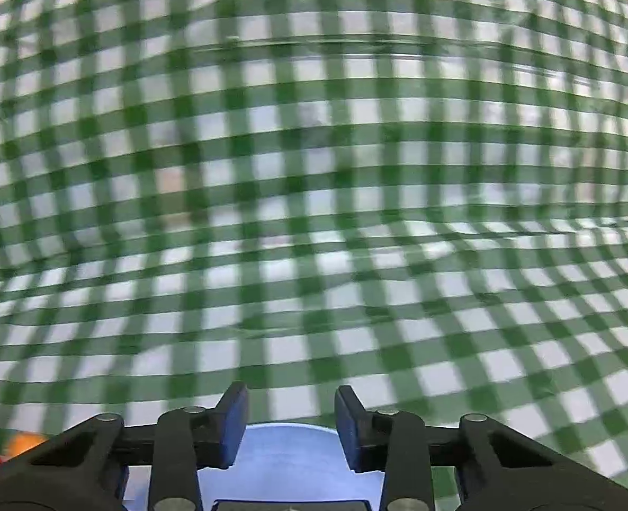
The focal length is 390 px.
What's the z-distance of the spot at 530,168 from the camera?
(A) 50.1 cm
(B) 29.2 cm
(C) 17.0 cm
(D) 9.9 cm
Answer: (A) 50.1 cm
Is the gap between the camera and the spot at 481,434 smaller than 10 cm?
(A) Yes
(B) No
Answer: (A) Yes
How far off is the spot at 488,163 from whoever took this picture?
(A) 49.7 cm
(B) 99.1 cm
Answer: (A) 49.7 cm
